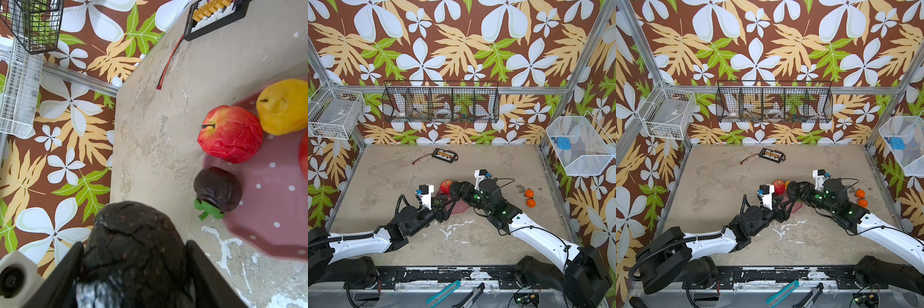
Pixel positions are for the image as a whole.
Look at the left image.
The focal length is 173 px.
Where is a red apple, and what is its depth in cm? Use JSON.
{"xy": [230, 133], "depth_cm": 20.8}
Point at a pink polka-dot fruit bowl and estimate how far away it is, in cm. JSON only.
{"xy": [287, 207], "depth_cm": 20.2}
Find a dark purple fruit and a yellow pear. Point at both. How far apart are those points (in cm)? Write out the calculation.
Dark purple fruit: pixel (216, 189), depth: about 22.4 cm
Yellow pear: pixel (287, 106), depth: about 17.5 cm
Offset in the image plane: about 10.0 cm
Depth offset = 22.4 - 17.5 = 4.9 cm
Straight-line distance = sqrt(offset in the image plane^2 + depth offset^2) = sqrt(10.0^2 + 4.9^2) = 11.1 cm
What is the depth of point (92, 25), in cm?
53.9
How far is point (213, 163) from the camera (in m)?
0.289
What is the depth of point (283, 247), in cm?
19.7
